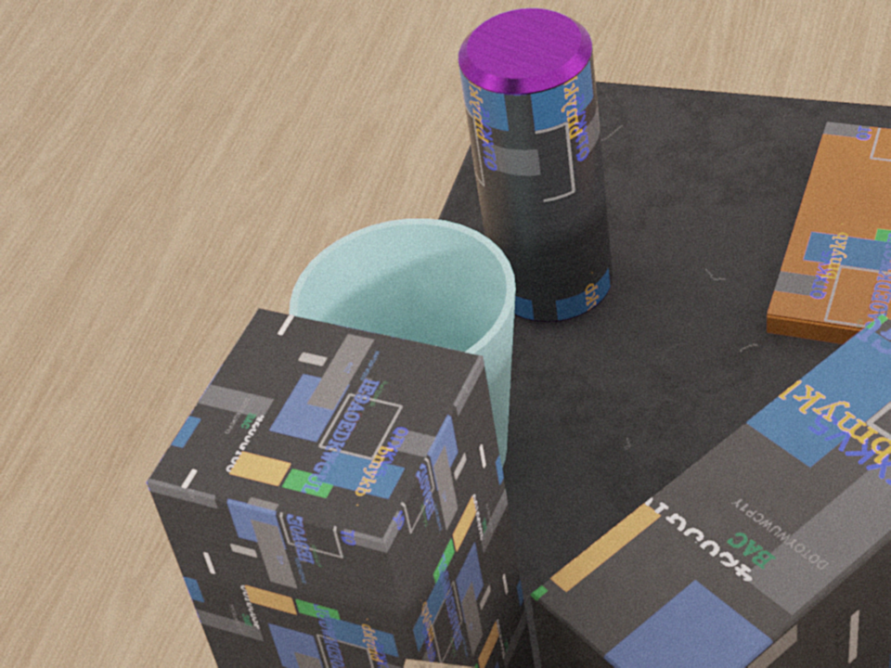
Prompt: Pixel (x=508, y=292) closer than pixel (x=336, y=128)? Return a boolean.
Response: True

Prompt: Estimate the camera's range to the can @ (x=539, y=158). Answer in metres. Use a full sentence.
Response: From the look of it, the can @ (x=539, y=158) is 0.722 meters from the camera.

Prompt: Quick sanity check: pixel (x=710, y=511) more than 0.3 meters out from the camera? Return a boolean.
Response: True

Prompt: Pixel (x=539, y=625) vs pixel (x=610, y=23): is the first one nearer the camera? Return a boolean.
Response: True

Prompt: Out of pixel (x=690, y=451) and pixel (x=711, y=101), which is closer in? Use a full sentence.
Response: Comparing how far pixel (x=690, y=451) and pixel (x=711, y=101) are from the camera, the nearer is pixel (x=690, y=451).

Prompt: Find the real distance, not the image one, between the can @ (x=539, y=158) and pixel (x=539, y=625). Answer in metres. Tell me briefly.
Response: Straight-line distance, the can @ (x=539, y=158) to pixel (x=539, y=625): 0.216 meters.

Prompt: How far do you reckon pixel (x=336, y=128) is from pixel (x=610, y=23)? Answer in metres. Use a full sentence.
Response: The distance from pixel (x=336, y=128) to pixel (x=610, y=23) is 0.385 meters.

